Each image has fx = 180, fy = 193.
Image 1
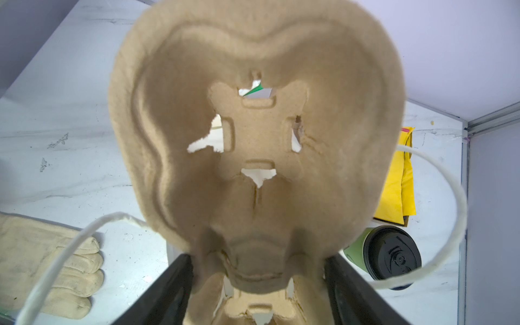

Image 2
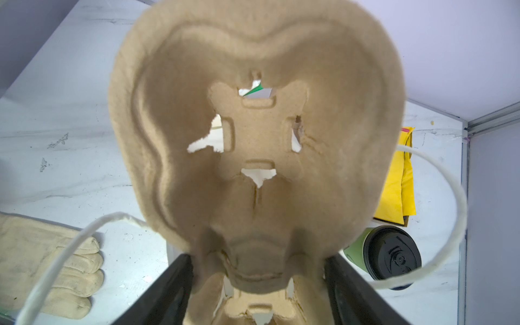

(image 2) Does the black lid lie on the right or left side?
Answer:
Right.
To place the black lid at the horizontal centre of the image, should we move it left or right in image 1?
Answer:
Left.
